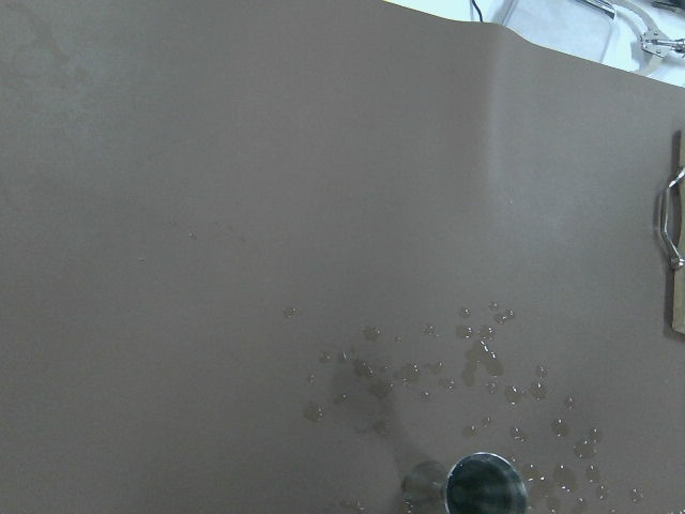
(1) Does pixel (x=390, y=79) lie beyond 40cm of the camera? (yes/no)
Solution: yes
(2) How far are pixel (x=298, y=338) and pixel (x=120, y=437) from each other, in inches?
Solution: roughly 5.9in
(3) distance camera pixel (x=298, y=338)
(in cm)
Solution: Depth: 41.1cm.
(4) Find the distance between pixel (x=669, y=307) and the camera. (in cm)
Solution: Maybe 46.0cm.
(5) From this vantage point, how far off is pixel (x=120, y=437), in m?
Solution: About 0.369m.
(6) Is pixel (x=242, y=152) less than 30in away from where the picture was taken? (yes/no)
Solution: yes
